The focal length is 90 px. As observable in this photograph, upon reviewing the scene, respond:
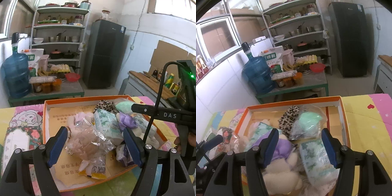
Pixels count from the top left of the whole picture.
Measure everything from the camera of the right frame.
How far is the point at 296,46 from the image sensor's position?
1.781 metres

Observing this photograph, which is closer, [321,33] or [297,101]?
[297,101]

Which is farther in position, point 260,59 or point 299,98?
point 299,98

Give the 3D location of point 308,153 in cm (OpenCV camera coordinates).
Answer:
(2.0, 8.4, 12.0)

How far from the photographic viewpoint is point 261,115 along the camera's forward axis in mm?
284

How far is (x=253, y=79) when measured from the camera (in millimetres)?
907

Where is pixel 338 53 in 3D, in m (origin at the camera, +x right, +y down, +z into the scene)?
(0.867, -0.924, 1.572)

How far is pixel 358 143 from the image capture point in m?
0.136

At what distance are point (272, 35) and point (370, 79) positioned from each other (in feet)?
7.069

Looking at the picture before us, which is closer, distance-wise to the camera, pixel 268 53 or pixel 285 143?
pixel 285 143

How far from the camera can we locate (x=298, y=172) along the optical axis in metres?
0.104

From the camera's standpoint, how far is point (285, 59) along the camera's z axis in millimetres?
1219

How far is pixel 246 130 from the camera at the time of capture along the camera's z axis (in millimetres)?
260

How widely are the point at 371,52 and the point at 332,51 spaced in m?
0.841

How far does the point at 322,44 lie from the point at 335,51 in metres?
0.391

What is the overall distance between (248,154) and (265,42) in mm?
1689

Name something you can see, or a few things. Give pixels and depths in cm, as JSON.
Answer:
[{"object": "orange-rimmed box", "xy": [294, 101], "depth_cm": 24.5}, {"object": "quilt", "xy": [370, 135], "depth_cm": 13.4}, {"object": "purple dress", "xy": [282, 149], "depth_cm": 12.0}, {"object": "tissue pack", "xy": [315, 156], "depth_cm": 11.4}]

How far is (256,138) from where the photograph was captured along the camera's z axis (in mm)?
151
